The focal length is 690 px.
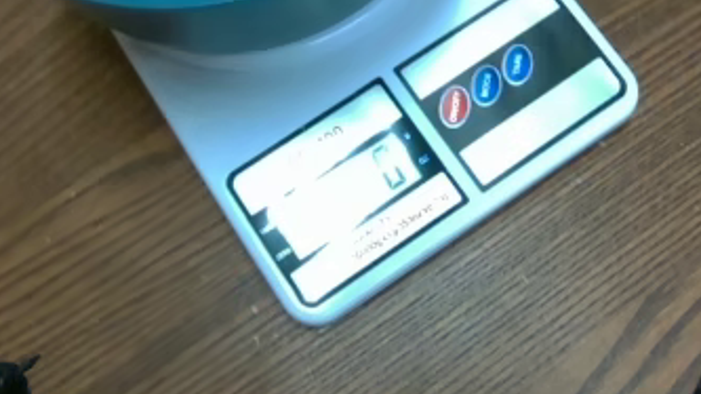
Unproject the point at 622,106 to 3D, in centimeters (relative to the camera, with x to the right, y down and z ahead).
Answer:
(10.0, -3.3, 24.6)

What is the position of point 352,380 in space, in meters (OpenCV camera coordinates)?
(0.001, 0.064, 0.243)

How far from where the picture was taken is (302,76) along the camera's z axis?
25.3 centimetres

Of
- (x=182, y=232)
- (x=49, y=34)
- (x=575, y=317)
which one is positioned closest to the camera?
(x=575, y=317)

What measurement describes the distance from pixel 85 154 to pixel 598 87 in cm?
20.2

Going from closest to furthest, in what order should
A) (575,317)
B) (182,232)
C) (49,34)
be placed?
(575,317), (182,232), (49,34)

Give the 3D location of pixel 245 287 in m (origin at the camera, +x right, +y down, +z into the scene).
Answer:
(-0.039, 0.033, 0.256)

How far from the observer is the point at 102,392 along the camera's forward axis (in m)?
0.250

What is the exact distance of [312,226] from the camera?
0.794 feet

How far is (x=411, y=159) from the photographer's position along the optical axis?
245 mm

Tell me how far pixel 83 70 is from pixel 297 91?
101mm

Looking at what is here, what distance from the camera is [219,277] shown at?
258 millimetres

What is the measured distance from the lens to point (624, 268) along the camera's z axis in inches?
9.61

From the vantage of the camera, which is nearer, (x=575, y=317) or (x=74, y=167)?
(x=575, y=317)

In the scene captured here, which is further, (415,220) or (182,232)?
(182,232)

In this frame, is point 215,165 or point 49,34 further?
point 49,34

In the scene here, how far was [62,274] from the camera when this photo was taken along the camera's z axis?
10.40 inches

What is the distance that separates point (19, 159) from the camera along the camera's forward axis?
28.0 centimetres

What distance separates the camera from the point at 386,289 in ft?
0.819

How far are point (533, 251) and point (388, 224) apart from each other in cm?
5.5

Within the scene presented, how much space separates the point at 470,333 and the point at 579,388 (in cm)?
4.1

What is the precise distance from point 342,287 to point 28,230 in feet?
0.421

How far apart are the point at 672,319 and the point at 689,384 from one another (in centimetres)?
2.2
